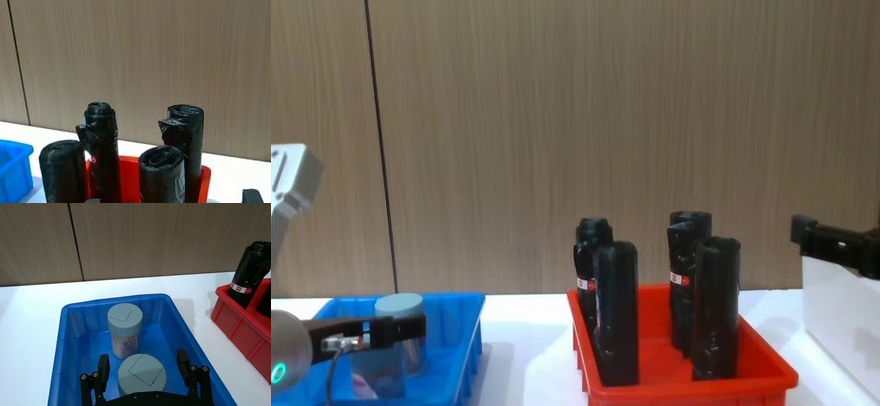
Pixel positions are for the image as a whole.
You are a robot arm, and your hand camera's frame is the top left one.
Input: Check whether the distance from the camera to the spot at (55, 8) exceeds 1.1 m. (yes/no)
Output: No.
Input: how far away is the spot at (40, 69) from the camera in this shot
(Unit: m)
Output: 0.720 m.
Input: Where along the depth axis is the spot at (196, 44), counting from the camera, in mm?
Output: 575 mm.
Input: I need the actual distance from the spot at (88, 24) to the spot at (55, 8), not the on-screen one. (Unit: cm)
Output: 7.1 cm.
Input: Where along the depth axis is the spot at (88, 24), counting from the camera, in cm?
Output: 64.1 cm.
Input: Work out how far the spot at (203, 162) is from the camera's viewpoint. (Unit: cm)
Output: 61.8 cm.
